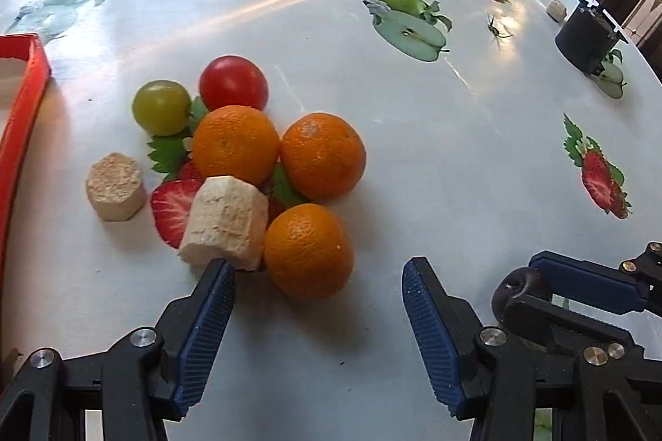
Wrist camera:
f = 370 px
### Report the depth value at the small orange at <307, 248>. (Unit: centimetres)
roughly 11.9 cm

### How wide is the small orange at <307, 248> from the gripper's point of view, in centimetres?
roughly 3.0 cm

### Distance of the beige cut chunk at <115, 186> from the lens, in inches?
roughly 5.0 in

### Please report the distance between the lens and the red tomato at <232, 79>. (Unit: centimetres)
roughly 15.5 cm

